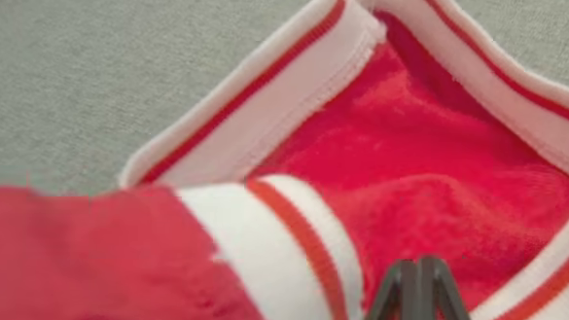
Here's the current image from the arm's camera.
farther object (the surface at (x=375, y=163) | the surface at (x=69, y=88))	The surface at (x=69, y=88).
the surface at (x=114, y=26) / the surface at (x=69, y=88) distance	4.9 cm.
camera depth of the surface at (x=239, y=142)	14.1 cm.
